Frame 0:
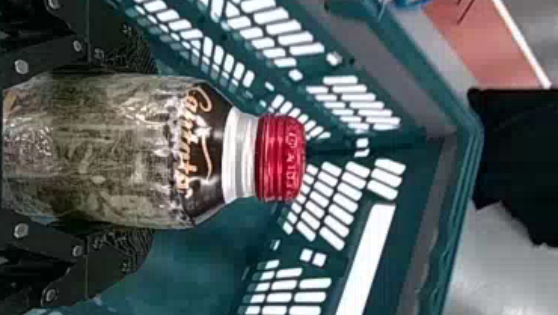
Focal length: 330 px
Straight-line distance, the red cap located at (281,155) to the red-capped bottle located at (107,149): 7.5 cm.
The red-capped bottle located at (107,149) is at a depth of 13.9 cm.
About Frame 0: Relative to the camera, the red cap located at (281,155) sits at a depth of 14.7 cm.
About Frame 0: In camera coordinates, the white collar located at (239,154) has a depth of 14.7 cm.
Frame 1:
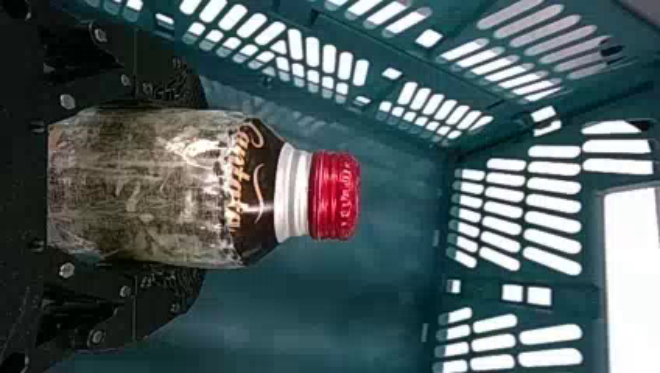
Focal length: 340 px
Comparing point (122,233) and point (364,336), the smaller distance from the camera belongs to point (122,233).
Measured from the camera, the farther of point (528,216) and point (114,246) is point (528,216).
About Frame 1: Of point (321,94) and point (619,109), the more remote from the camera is point (321,94).
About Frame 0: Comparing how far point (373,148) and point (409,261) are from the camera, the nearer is point (409,261).
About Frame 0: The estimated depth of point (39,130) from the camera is 14.5 cm.
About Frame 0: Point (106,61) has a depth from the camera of 14.7 cm.
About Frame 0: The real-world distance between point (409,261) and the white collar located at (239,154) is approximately 19.6 cm.
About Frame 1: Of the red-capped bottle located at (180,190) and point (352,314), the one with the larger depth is point (352,314).
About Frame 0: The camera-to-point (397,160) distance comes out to 33.4 cm.
